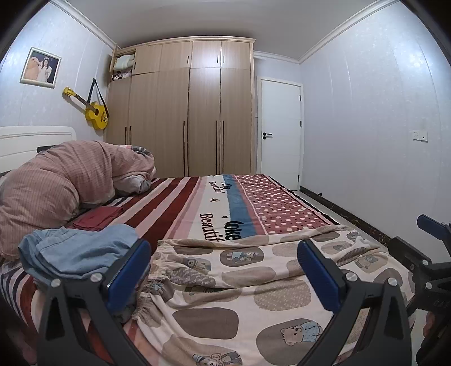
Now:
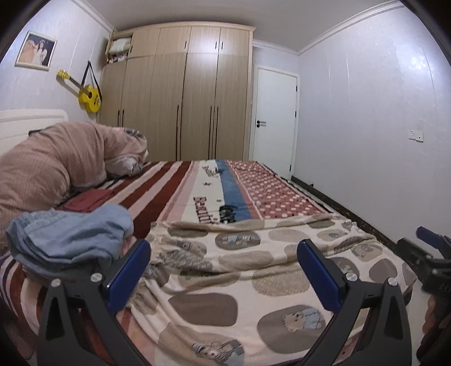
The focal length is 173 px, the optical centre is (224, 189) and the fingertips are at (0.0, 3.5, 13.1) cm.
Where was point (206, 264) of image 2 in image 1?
[209, 280]
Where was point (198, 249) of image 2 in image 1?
[202, 266]
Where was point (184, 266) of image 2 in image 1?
[188, 282]
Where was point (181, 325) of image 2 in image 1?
[184, 337]
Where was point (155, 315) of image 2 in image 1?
[159, 328]
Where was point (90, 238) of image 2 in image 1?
[100, 257]
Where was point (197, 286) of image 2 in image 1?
[201, 301]
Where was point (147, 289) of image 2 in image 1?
[153, 304]
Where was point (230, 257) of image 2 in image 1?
[233, 273]
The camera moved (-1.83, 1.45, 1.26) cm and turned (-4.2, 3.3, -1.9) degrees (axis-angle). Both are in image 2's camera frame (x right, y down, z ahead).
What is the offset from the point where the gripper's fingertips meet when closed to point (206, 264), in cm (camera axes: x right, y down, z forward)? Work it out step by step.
In image 1: (209, 280)
Lens distortion: too large to triangulate
Estimated depth ≈ 29.9 cm
Right of the camera ≈ -3.4 cm
Down from the camera ≈ 14.0 cm
Offset = (right, down, depth) − fingertips = (-3.4, 14.0, 29.9) − (0.0, 3.5, 13.1) = (-3.4, 10.5, 16.8) cm
If I closed now, would that point be between the fingertips? no
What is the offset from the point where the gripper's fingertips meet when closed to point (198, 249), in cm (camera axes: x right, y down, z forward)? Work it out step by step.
In image 1: (202, 266)
Lens distortion: small
Without the rotation = (202, 266) rotated by (4.2, -3.3, 1.9) degrees = (190, 251)
Parallax in x = 190 − 198 = -8 px, too small to triangulate
Estimated depth ≈ 36.3 cm
Right of the camera ≈ -5.8 cm
Down from the camera ≈ 13.2 cm
Offset = (right, down, depth) − fingertips = (-5.8, 13.2, 36.3) − (0.0, 3.5, 13.1) = (-5.8, 9.7, 23.2) cm
If I closed now, would that point be between the fingertips? no
